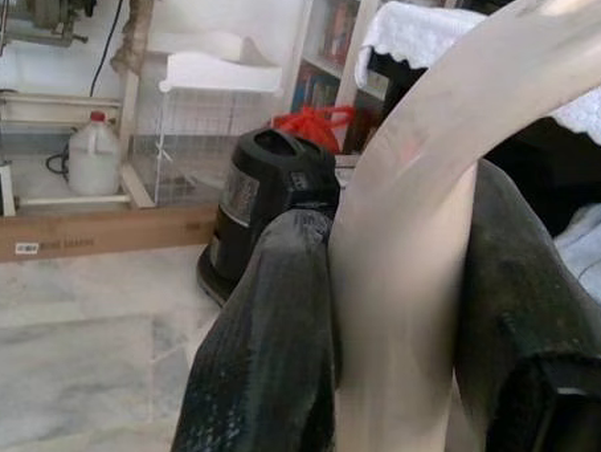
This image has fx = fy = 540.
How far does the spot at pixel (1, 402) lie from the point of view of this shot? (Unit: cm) 94.0
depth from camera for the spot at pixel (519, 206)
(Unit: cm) 8.3
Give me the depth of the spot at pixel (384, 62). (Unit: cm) 118.7
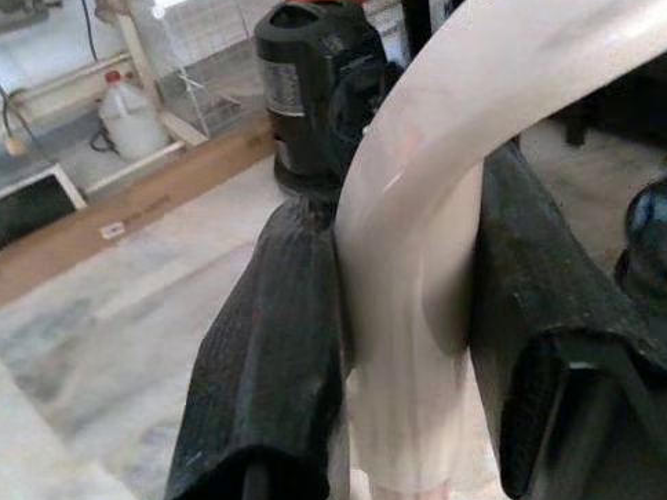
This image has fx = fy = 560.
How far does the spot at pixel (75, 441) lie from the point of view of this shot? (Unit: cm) 94.4
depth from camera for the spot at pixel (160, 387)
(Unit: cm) 98.5
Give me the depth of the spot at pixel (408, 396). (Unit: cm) 9.0
